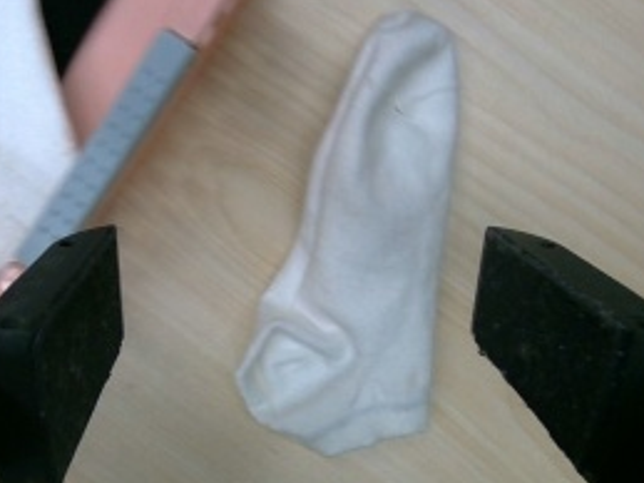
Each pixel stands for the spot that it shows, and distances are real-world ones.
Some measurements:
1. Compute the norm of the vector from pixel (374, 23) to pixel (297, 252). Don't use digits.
ten centimetres
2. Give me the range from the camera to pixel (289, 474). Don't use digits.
twenty-four centimetres
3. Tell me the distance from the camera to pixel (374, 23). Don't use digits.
twenty-two centimetres
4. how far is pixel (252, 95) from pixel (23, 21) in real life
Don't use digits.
nine centimetres
